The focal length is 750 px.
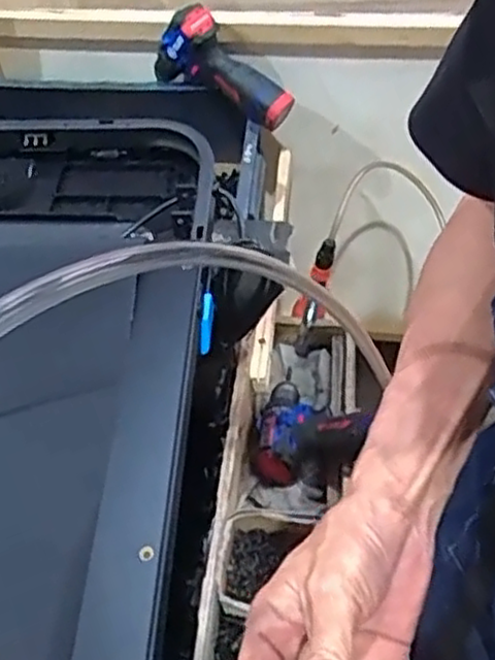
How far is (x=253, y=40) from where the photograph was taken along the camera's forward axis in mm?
1073

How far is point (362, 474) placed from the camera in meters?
0.42

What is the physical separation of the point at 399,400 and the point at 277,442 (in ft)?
1.52

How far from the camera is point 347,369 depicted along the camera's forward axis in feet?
3.15

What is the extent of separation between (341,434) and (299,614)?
0.46 metres

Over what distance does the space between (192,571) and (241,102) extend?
610mm

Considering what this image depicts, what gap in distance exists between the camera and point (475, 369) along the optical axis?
0.45 m

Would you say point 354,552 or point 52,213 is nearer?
point 354,552

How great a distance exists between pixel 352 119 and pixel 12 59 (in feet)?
1.78

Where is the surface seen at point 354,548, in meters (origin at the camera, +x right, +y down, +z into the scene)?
(0.054, 0.110, 0.385)

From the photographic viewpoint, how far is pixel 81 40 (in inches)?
44.28

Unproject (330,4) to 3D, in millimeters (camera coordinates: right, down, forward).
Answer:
(180, -704, 1585)

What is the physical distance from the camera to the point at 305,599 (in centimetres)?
38.2

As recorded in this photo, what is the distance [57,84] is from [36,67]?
57mm

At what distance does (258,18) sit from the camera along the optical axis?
1.07 metres

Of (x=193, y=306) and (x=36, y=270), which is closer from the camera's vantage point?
(x=193, y=306)

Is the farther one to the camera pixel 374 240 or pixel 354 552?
pixel 374 240

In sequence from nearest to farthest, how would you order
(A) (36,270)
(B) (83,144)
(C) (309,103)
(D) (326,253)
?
(A) (36,270) → (B) (83,144) → (D) (326,253) → (C) (309,103)

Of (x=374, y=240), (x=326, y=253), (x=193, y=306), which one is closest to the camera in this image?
(x=193, y=306)

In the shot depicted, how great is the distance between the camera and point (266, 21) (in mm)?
1066

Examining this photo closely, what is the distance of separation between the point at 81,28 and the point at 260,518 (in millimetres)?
754

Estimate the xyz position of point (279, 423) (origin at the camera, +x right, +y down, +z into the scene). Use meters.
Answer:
(0.039, 0.113, 0.910)

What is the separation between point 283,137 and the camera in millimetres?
1139
